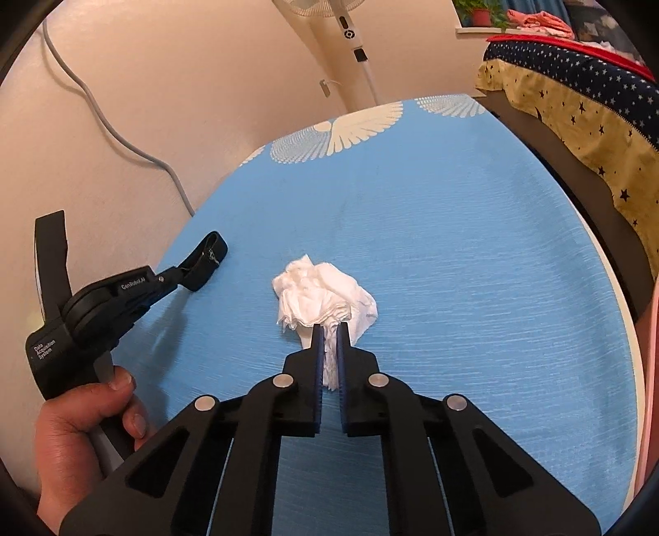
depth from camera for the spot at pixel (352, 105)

120.6cm

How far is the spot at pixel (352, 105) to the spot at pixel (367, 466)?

151.7cm

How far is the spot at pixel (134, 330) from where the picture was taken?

23.1cm

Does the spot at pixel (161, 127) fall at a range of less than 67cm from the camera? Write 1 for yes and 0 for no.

1

